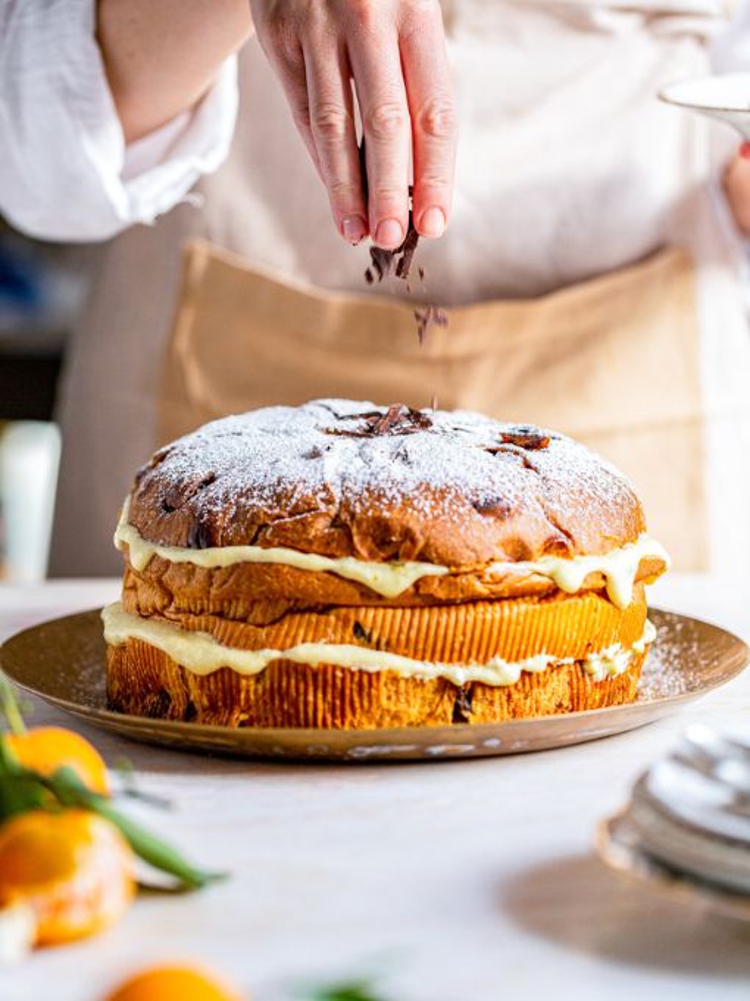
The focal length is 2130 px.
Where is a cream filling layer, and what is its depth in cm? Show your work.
Position in the image: (344, 655)
Opposite edges: (106, 638), (627, 669)
Size in pixels = √((627 - 106)² + (669 - 638)²) = 522 px
Actual size ≈ 21.4 cm
Distance = focal length · actual size / size in pixels = 2130 · 21.4 / 522 = 87.3 cm
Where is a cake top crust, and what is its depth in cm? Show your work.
Position in the image: (384, 487)
Opposite edges: (137, 479), (636, 496)
Size in pixels = √((636 - 137)² + (496 - 479)²) = 499 px
Actual size ≈ 20.8 cm
Distance = focal length · actual size / size in pixels = 2130 · 20.8 / 499 = 88.8 cm
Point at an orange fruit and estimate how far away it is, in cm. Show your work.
Position in the image: (61, 754)
Opposite edges: (6, 733), (108, 776)
Size in pixels = √((108 - 6)² + (776 - 733)²) = 111 px
Actual size ≈ 3.8 cm
Distance = focal length · actual size / size in pixels = 2130 · 3.8 / 111 = 72.9 cm
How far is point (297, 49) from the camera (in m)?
0.940
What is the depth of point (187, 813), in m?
0.787
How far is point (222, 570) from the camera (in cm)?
86.9
